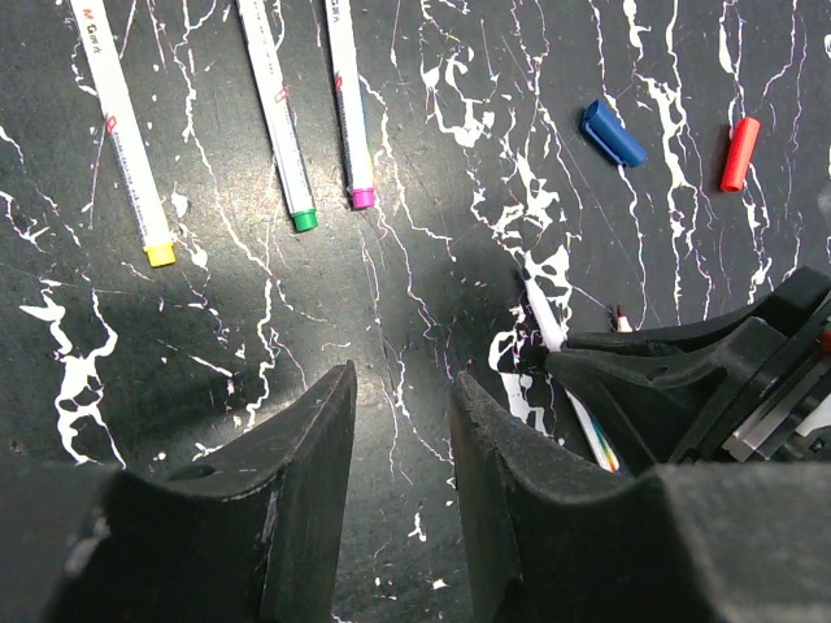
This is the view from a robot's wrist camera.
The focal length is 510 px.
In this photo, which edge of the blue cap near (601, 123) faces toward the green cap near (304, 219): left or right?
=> left
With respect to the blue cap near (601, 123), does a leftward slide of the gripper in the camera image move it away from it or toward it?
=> away from it
